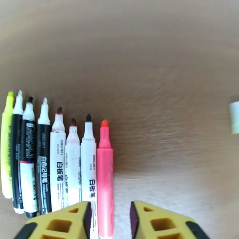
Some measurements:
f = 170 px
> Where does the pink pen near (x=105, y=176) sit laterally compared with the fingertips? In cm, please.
0.9cm left to line up with the pink pen near (x=105, y=176).
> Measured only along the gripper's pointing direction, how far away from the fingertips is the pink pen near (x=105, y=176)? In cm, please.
5.1cm more.
